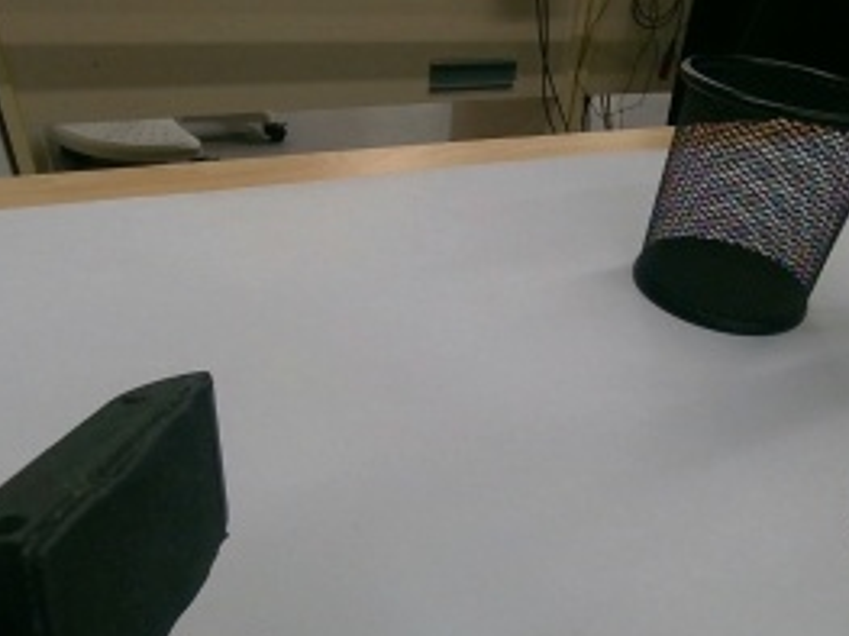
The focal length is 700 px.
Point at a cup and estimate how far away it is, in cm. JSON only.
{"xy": [779, 130], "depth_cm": 26.3}
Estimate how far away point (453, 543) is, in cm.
20.1
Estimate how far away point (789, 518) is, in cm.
22.2
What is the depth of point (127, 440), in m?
0.07
